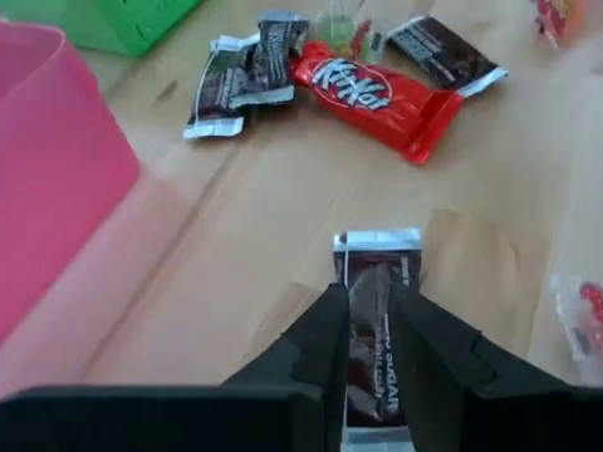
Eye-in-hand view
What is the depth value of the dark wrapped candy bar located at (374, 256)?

14.1 cm.

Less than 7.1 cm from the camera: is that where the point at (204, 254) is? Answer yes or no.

No.

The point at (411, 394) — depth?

8.3 cm.

